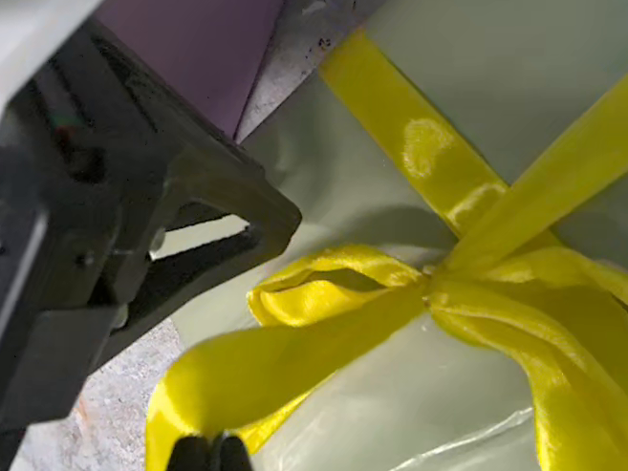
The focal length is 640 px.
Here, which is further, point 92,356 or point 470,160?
point 470,160

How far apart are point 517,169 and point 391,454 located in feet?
0.270

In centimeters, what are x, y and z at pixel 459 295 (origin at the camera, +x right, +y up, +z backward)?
(3.5, -1.2, -18.0)

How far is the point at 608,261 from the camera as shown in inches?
7.18

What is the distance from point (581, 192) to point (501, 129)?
0.084ft

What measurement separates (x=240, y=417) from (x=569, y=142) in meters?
0.113

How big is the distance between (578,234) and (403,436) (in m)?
0.070

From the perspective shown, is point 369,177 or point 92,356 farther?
point 369,177

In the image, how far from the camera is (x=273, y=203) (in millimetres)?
180

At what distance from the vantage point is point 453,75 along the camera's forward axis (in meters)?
0.201

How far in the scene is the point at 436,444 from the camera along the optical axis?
0.198m

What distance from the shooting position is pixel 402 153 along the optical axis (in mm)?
202

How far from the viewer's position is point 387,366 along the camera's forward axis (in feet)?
0.661

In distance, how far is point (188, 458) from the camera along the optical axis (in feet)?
0.302

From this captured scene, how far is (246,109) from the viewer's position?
11.51 inches

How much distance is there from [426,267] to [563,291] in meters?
0.034

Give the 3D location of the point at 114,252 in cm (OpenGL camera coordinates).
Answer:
(-3.6, -0.3, -11.3)

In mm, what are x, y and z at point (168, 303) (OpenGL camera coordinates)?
(-39, -16, -171)

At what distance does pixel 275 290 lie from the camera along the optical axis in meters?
0.203
